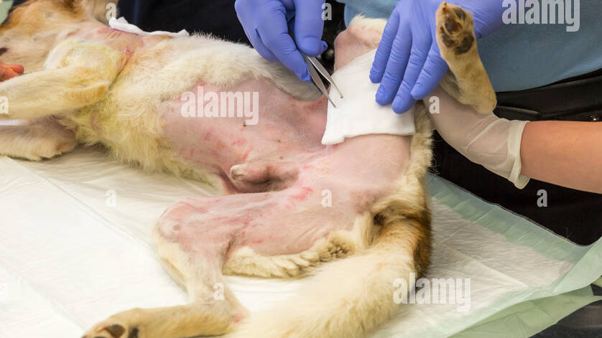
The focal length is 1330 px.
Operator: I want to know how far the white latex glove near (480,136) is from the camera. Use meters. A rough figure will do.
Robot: 1.3 metres.
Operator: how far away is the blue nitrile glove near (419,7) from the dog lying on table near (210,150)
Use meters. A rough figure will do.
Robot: 0.3 metres.
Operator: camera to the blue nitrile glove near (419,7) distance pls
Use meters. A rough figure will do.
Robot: 1.3 metres.
